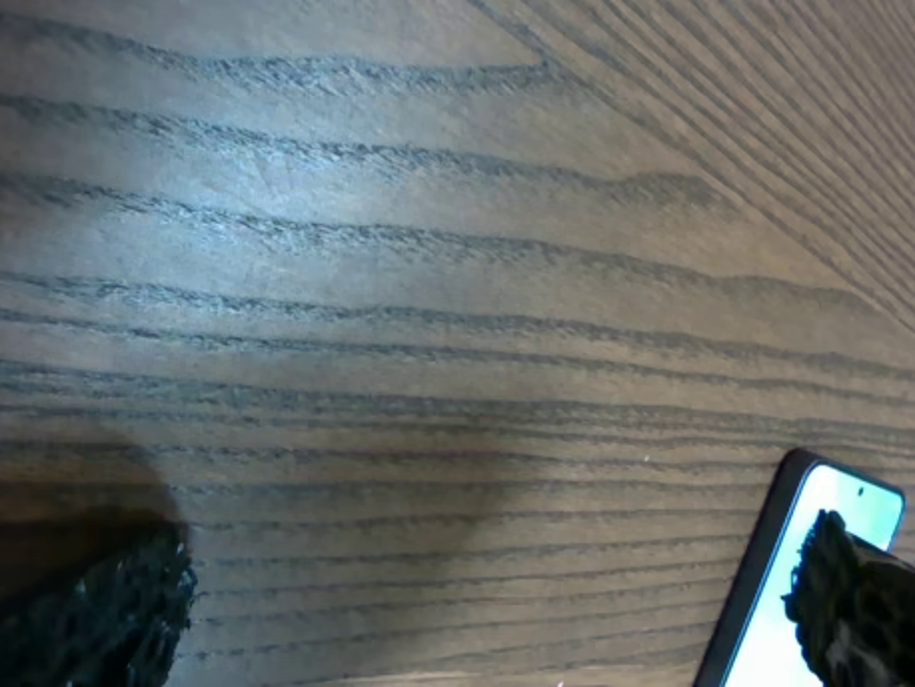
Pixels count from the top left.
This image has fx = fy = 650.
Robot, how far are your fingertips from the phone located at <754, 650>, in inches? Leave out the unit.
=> 5.4
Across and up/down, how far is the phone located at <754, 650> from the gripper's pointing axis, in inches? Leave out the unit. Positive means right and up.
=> [3.0, -3.8]
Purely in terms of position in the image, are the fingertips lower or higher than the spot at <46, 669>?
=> higher
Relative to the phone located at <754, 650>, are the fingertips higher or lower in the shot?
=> higher
